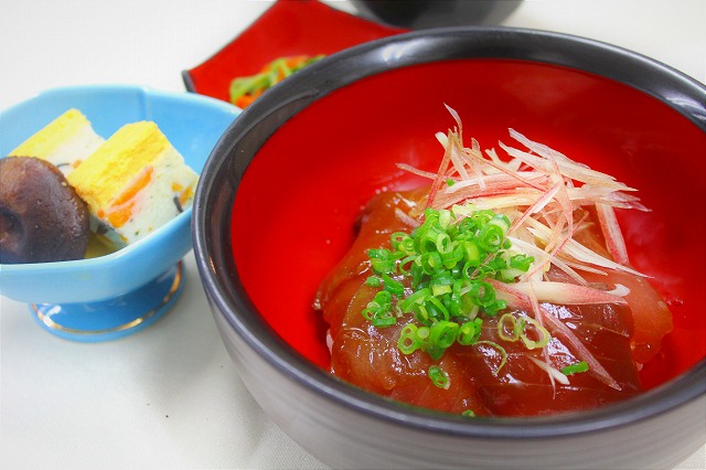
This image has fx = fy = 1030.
The chopped green onion at (447, 281) is approximately 46 mm in width.
The overall length of the blue bowl pedestal foot at (113, 311) works out to 46 mm.
The straight-line distance between the green garnish on tray at (267, 78) and the chopped green onion at (447, 281) is 174 mm.
